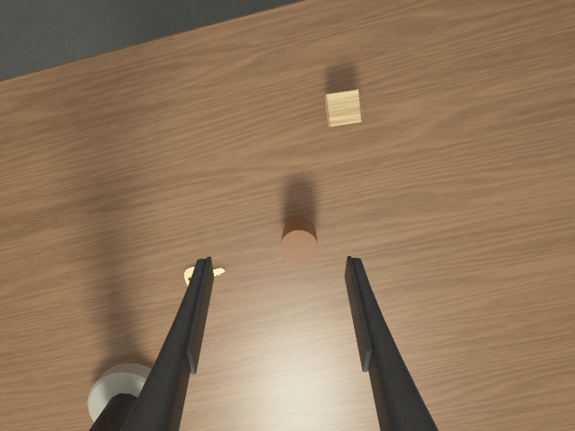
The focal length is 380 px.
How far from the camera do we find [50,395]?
439mm

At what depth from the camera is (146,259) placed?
1.304 feet

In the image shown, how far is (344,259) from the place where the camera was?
38.9 cm

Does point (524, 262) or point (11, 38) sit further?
point (11, 38)

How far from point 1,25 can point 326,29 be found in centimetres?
128.0

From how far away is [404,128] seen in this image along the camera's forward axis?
0.358 metres

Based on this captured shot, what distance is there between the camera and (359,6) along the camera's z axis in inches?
13.26

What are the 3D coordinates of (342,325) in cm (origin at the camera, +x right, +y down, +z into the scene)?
(6.0, 11.9, 40.5)

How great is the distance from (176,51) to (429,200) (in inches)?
11.08

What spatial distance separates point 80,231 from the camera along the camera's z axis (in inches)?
15.48

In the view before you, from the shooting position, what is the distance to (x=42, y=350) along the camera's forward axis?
1.399ft

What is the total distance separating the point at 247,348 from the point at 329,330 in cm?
9.3

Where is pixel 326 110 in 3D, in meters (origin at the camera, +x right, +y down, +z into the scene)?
(0.037, -0.098, 0.353)

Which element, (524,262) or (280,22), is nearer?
(280,22)

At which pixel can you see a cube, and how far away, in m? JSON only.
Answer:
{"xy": [342, 108], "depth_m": 0.329}

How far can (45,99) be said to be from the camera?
0.365 m

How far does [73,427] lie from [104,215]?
26.9cm

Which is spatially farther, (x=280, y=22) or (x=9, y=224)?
(x=9, y=224)
